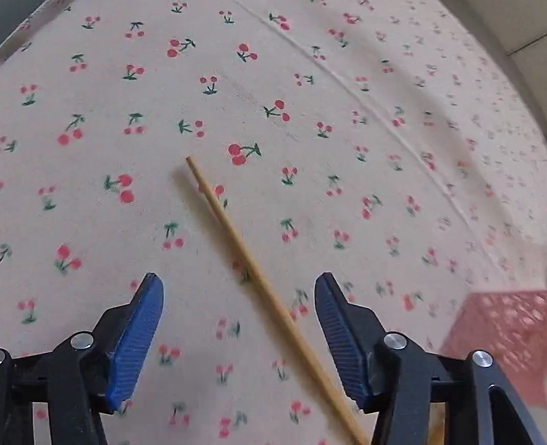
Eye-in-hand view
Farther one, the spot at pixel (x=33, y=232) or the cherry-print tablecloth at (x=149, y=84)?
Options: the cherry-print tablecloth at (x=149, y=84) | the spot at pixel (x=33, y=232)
the cherry-print tablecloth at (x=149, y=84)
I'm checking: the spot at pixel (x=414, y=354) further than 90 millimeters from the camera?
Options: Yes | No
No
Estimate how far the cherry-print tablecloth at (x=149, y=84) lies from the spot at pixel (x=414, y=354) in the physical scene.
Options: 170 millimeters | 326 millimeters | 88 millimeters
170 millimeters
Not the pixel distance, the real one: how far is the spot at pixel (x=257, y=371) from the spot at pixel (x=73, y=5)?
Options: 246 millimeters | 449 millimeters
246 millimeters
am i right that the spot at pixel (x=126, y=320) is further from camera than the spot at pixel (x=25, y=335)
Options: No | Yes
No
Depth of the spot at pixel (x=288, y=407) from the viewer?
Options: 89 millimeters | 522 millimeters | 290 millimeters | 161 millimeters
161 millimeters
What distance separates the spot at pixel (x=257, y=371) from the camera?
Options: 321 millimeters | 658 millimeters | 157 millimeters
157 millimeters
